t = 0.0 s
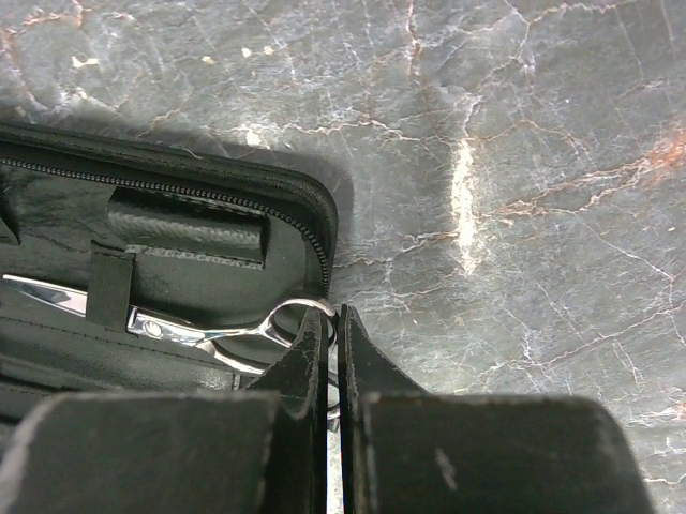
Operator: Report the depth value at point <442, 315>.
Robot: 16.1 cm
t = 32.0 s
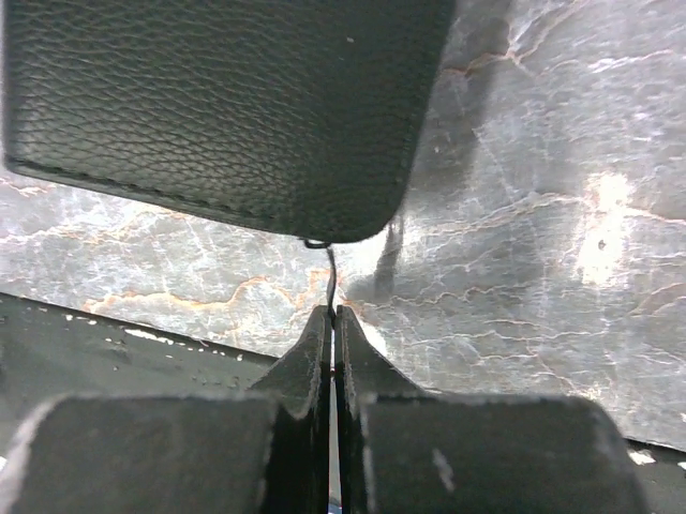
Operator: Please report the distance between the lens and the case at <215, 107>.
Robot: 10.3 cm
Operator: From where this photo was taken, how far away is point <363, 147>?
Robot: 10.5 cm
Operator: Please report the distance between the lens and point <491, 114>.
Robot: 12.9 cm
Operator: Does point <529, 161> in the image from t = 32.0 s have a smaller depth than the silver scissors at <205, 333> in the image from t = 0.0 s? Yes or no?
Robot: yes
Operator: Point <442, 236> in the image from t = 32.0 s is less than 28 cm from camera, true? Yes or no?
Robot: yes
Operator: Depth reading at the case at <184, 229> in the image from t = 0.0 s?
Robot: 14.7 cm
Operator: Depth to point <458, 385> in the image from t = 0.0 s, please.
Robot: 17.3 cm
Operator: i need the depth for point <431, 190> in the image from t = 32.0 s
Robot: 14.1 cm
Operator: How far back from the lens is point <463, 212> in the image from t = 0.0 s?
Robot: 14.4 cm
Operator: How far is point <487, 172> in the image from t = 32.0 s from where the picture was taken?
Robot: 13.3 cm
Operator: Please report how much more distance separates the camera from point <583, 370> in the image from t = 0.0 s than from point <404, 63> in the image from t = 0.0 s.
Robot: 3.4 cm
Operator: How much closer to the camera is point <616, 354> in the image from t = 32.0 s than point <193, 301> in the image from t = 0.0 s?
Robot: 4.1 cm
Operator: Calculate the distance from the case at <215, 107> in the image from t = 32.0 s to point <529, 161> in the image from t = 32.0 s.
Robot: 9.2 cm
